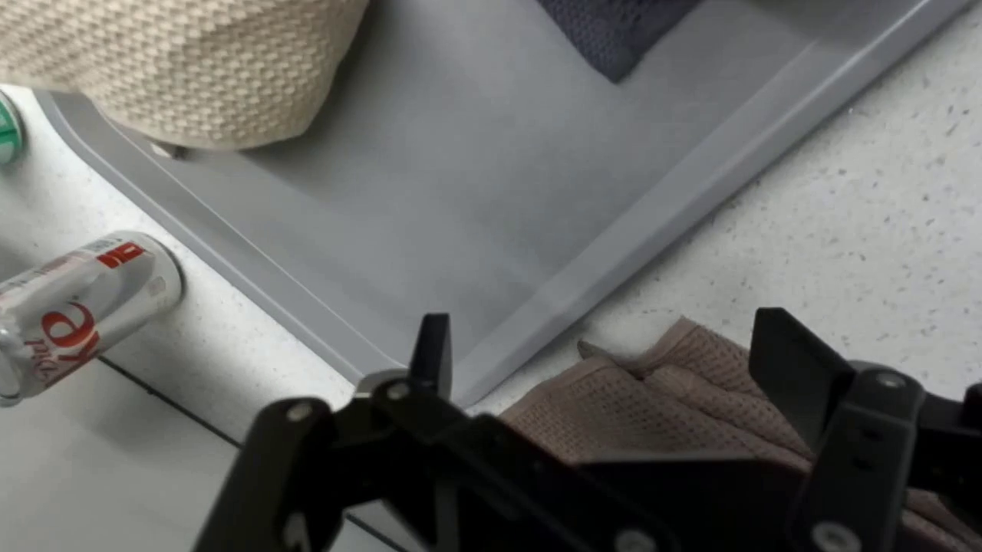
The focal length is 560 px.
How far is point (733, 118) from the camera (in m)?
0.219
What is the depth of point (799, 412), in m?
0.132
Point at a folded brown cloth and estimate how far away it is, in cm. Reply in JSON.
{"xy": [651, 406], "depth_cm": 24.4}
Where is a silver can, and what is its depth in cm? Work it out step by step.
Pixel: (92, 315)
Edges: (52, 260), (98, 354)
Size in pixels = sqrt((98 - 52)^2 + (354 - 260)^2) = 105 px
Physical size ≈ 5.6 cm
Distance = focal length * physical size / size in pixels = 560 * 5.6 / 105 = 29.9 cm
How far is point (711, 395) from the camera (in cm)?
24.5
